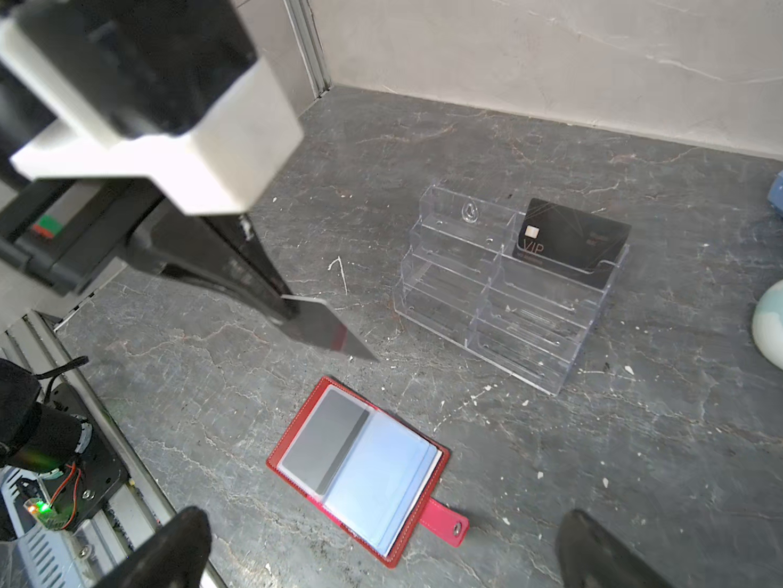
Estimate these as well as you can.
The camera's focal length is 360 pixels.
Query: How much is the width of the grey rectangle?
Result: Approximately 56 mm
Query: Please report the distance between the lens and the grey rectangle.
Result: Approximately 366 mm
